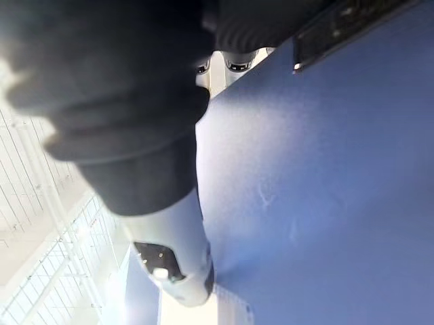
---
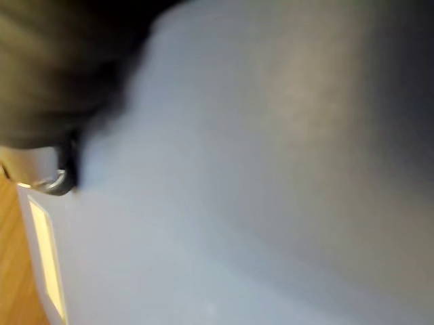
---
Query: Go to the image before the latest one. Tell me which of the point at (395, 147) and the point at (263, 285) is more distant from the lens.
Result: the point at (263, 285)
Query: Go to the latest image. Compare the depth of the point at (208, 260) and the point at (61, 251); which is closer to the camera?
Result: the point at (208, 260)
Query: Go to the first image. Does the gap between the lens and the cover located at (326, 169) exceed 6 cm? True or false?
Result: true
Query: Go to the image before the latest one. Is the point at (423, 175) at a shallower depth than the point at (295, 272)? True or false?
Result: true
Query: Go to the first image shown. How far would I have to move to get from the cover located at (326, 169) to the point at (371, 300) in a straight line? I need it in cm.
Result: 4.8 cm
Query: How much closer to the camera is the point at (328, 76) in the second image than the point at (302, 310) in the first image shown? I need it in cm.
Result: 4.8 cm
